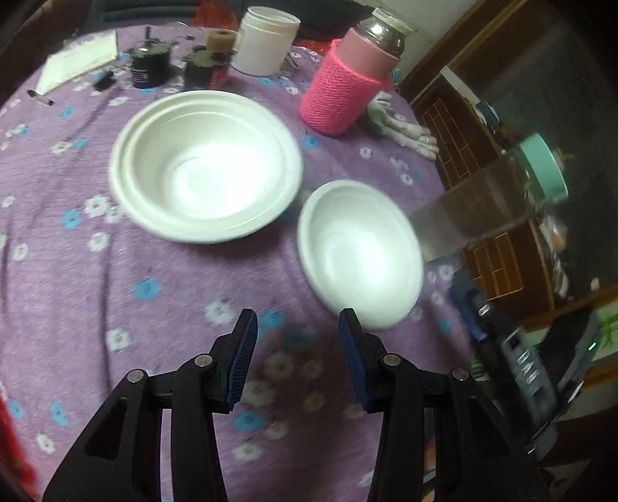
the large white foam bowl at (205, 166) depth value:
201 millimetres
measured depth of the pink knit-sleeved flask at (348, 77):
204 millimetres
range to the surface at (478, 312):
136 millimetres
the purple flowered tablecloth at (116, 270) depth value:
147 millimetres
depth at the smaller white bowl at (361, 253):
240 millimetres
